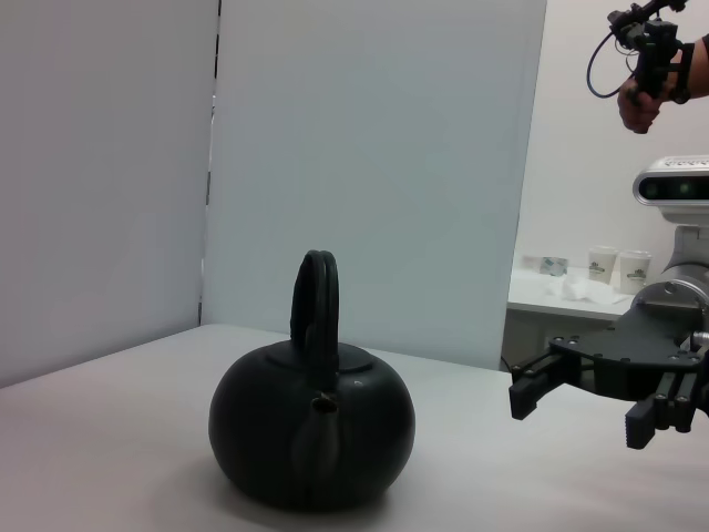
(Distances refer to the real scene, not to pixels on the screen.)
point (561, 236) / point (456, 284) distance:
1.456 m
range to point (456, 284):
0.803 m
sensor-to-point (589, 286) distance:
1.882 m
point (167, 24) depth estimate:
0.754 m
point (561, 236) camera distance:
2.148 m
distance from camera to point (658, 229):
2.064 m
